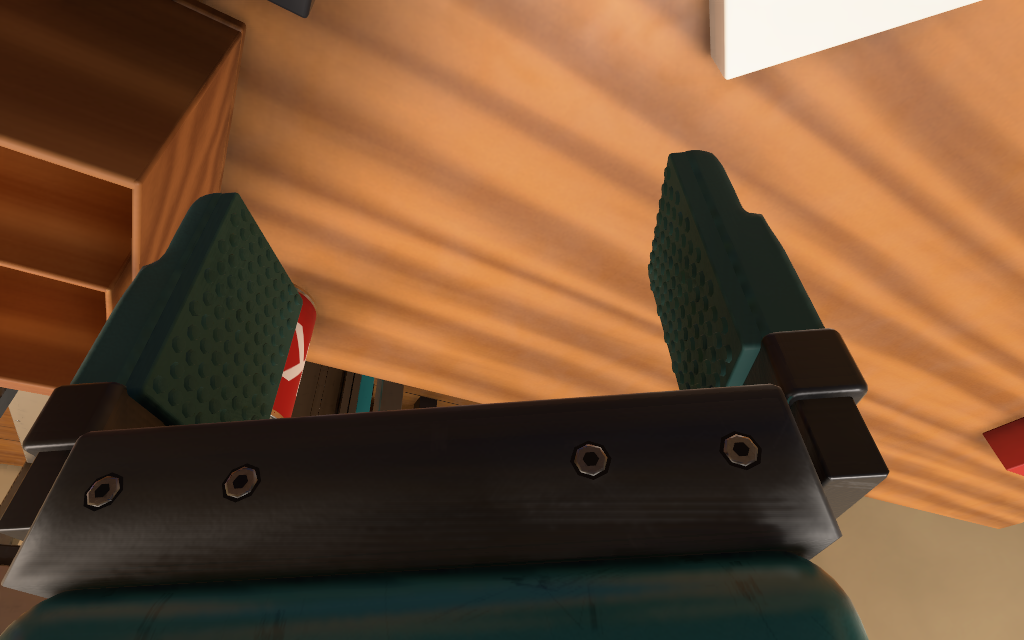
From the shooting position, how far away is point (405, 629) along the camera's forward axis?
0.173 ft

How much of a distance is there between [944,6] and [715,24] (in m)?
0.100

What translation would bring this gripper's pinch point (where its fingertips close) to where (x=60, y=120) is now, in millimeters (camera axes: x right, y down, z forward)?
(-141, -47, 48)

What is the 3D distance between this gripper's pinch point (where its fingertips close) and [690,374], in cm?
6.2

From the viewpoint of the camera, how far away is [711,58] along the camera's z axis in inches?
11.12

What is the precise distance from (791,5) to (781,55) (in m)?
0.023

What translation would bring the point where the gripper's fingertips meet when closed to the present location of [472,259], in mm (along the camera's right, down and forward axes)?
(-17, -25, 262)

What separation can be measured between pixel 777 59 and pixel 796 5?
0.024 m

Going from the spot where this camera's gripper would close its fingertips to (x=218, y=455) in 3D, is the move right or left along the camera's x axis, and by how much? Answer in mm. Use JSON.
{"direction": "left", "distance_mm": 26}

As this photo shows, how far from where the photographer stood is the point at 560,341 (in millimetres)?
476

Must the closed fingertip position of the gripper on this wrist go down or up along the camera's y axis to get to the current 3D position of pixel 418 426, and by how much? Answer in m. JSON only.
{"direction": "down", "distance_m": 0.035}

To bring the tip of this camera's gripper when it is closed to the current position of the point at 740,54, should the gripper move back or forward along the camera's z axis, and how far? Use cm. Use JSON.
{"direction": "forward", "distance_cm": 12.4}

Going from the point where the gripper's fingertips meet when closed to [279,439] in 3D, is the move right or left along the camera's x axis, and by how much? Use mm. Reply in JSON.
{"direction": "left", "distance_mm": 18}

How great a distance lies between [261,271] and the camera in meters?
0.124

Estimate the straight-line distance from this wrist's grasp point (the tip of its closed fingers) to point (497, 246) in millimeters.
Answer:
255

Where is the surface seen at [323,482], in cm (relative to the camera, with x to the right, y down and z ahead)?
(-2.3, 2.0, 6.4)

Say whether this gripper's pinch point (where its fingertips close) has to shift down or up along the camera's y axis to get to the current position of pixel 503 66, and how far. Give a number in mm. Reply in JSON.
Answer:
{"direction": "up", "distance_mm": 116}

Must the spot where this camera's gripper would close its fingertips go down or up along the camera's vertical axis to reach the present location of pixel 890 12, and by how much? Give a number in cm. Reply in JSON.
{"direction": "up", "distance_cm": 12.1}

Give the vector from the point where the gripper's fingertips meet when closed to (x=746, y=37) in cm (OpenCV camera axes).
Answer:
(12.3, -11.3, 11.8)

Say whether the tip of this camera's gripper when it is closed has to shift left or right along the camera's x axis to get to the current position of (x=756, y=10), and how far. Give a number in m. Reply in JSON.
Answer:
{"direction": "right", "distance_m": 0.124}
